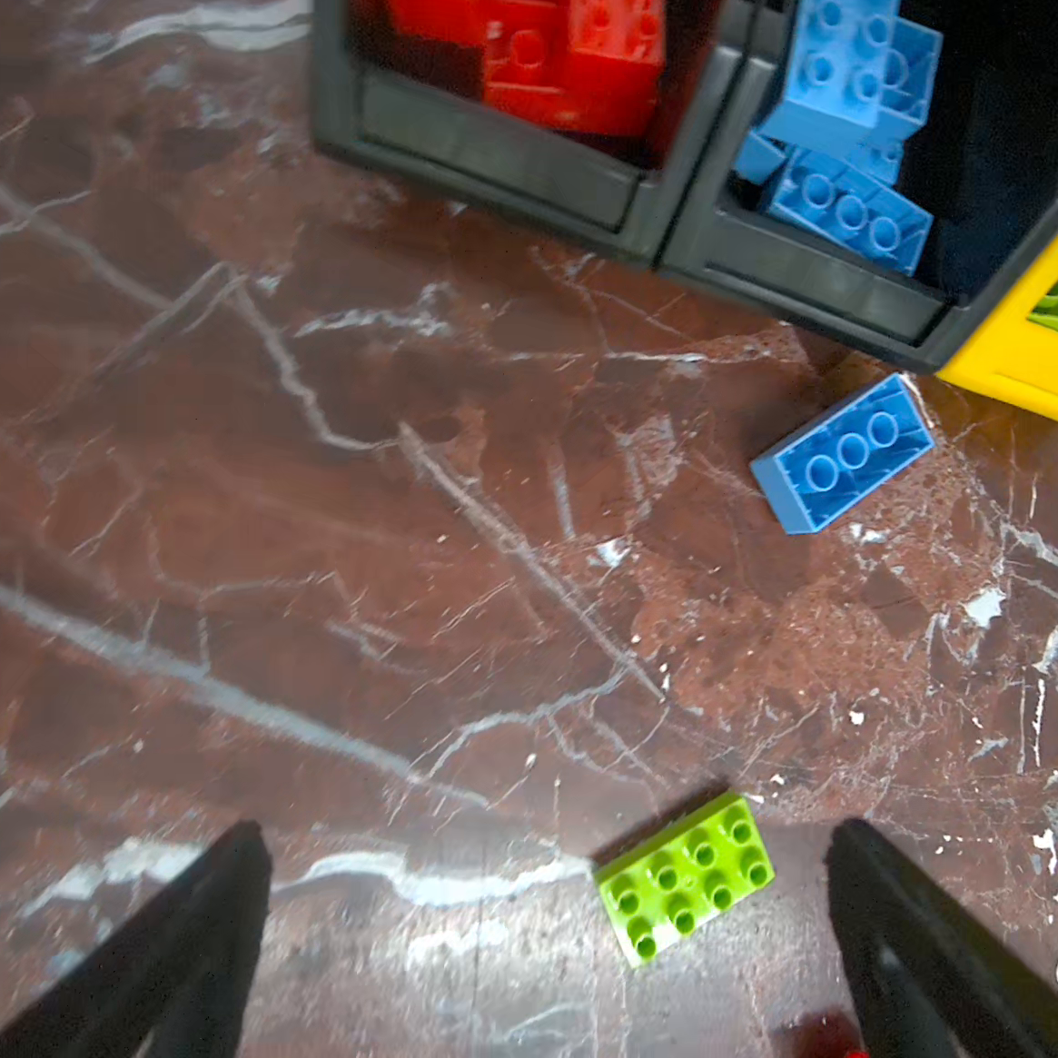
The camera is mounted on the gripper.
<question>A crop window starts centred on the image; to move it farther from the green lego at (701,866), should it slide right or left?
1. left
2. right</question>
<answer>1</answer>
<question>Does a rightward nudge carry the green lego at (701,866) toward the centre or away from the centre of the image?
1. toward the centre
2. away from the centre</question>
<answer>2</answer>
